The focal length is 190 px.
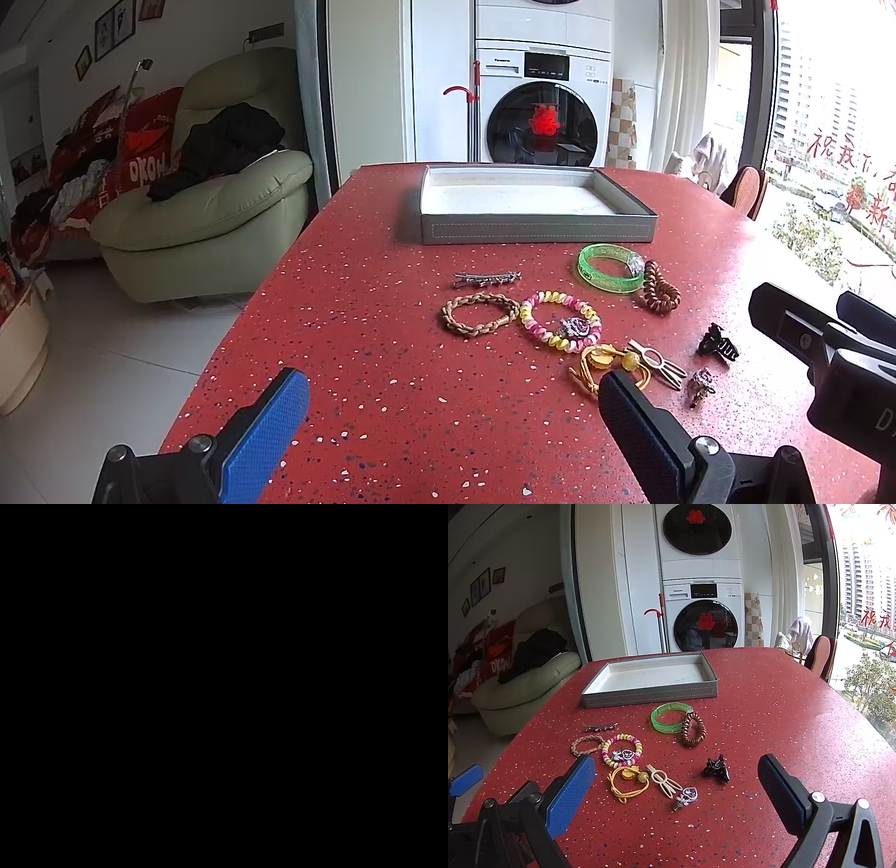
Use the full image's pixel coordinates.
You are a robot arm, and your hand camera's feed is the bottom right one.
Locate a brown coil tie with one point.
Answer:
(693, 730)

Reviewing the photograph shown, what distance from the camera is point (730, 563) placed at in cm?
118.0

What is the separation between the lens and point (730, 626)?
1401 millimetres

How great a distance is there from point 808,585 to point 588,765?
1.63 meters

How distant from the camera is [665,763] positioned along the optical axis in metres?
0.24

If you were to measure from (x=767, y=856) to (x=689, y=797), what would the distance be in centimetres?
10.9

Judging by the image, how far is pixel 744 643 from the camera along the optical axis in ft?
4.91

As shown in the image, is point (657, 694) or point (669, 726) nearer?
point (669, 726)

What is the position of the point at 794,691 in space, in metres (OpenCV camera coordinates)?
(0.276, 0.009, 0.376)

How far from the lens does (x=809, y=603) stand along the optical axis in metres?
1.06

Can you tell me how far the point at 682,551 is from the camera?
3.809 feet

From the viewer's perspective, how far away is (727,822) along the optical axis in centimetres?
15.7

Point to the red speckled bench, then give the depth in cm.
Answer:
(775,707), 33.4 cm

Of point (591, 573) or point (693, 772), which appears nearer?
point (693, 772)

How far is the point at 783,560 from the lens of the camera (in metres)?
0.94

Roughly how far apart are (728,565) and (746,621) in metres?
0.48

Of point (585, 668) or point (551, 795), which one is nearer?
point (551, 795)

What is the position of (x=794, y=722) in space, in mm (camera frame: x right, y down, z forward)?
(213, 61, 283)

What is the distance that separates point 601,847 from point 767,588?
6.089ft
